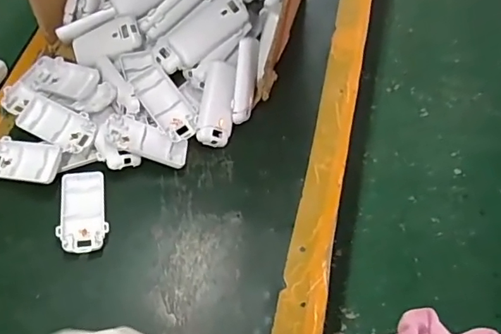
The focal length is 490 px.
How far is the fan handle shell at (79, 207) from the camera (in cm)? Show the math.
Edge pixels: (76, 173), (85, 254)
True size ≈ 8.8 cm
Size in pixels = √((85 - 76)² + (254 - 173)²) = 81 px
Depth = focal length · true size / size in pixels = 490 · 8.8 / 81 = 53.2 cm
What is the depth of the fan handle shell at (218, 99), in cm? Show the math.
Edge pixels: (224, 61), (211, 147)
True size ≈ 9.9 cm
Size in pixels = √((224 - 211)² + (147 - 61)²) = 87 px
Depth = focal length · true size / size in pixels = 490 · 9.9 / 87 = 55.8 cm
